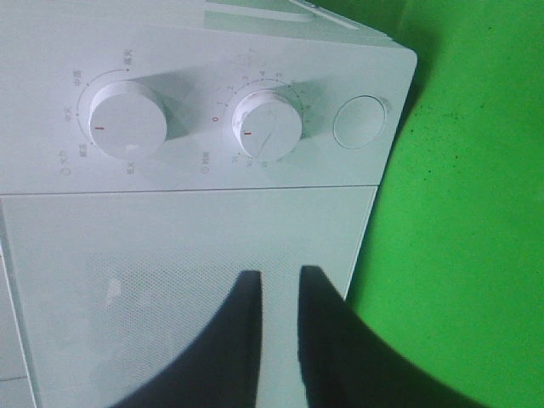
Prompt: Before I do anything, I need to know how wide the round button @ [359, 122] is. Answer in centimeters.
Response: 3.4 cm

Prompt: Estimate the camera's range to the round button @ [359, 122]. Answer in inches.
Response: 10.3 in

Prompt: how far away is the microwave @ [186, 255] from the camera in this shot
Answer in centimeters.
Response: 28.7 cm

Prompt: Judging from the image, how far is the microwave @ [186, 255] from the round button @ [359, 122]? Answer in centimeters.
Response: 14.3 cm

